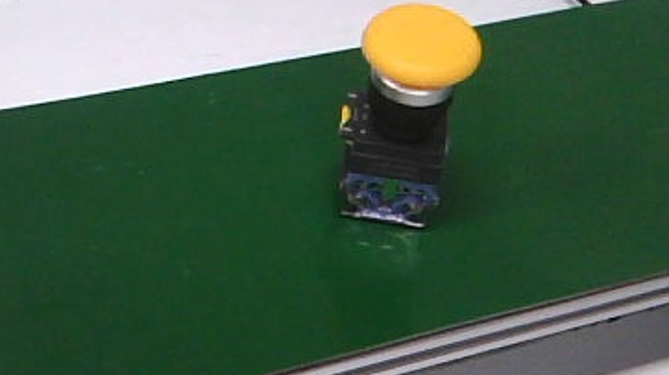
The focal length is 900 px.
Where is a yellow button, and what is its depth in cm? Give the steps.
Location: (418, 45)
Opposite edges: (363, 46), (481, 46)
Size in pixels = 481 - 363 = 118 px
Physical size ≈ 3.8 cm
Distance = focal length · physical size / size in pixels = 900 · 3.8 / 118 = 29.0 cm
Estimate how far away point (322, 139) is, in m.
0.37
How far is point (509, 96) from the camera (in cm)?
38.9
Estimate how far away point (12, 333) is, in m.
0.30
